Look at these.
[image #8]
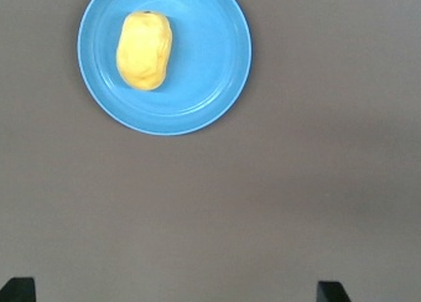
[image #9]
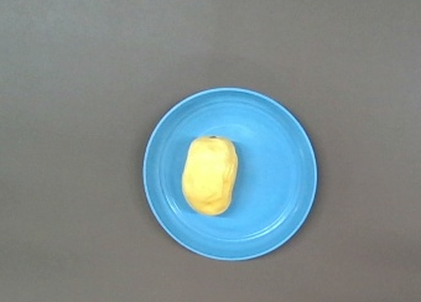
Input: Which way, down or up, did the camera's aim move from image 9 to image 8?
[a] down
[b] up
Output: a
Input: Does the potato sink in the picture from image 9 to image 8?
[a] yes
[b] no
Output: b
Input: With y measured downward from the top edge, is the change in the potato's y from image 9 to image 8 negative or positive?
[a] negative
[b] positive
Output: a
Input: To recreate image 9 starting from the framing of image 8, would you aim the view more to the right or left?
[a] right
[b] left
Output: b
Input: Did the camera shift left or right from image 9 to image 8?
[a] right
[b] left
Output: a
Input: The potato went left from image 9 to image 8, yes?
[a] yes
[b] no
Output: a
